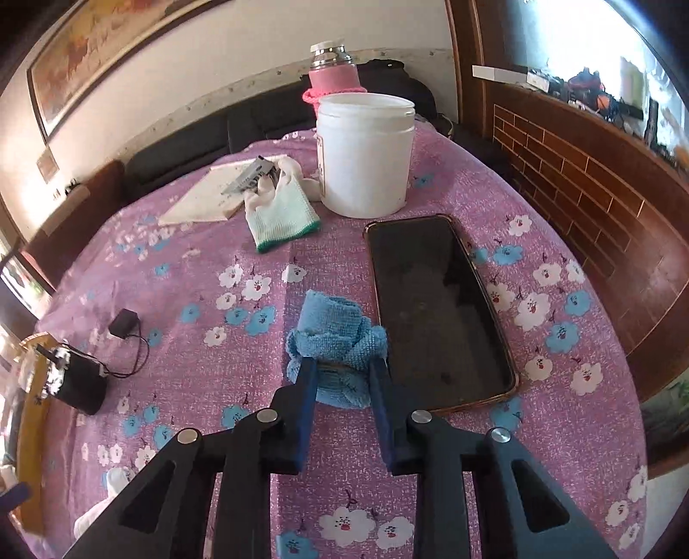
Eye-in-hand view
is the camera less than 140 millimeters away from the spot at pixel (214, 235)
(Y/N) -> N
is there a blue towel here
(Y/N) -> Y
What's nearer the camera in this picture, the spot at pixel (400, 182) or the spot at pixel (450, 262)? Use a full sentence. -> Of the two, the spot at pixel (400, 182) and the spot at pixel (450, 262), the one nearest the camera is the spot at pixel (450, 262).
